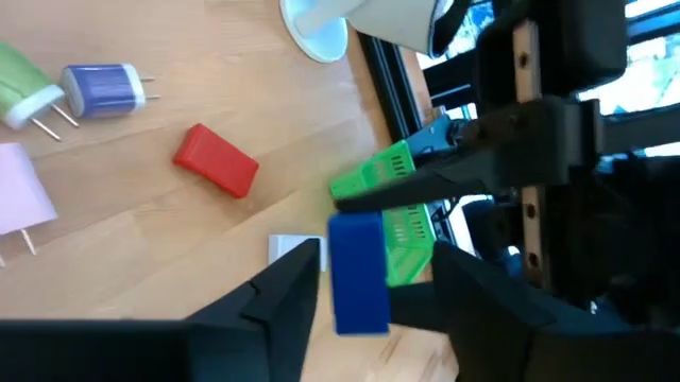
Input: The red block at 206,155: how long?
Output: Roughly 6.2 centimetres.
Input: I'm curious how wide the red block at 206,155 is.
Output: I'd say 3.3 centimetres.
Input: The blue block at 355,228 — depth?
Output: Its depth is about 9.8 centimetres.
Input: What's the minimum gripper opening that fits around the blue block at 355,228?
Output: My estimate is 1.6 centimetres.
